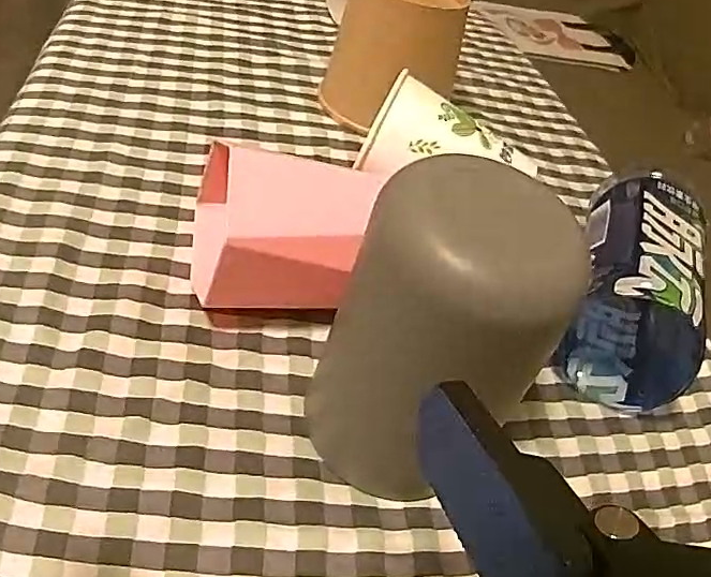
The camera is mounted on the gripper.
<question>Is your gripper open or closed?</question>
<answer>I can't tell for sure, because only one of my gripper's fingers is clearly visible.</answer>
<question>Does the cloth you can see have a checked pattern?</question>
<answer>Yes, it does.</answer>
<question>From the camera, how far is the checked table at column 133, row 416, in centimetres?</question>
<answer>22.0</answer>
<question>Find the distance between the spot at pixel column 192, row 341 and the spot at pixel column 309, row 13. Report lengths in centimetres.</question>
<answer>37.0</answer>
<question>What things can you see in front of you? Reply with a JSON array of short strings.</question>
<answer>["grey cup-shaped object", "pink angular container", "white cup with green plant print", "brown container", "bottle with blue label", "checked tablecloth"]</answer>
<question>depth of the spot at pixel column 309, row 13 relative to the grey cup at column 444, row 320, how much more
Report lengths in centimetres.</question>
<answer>35.1</answer>
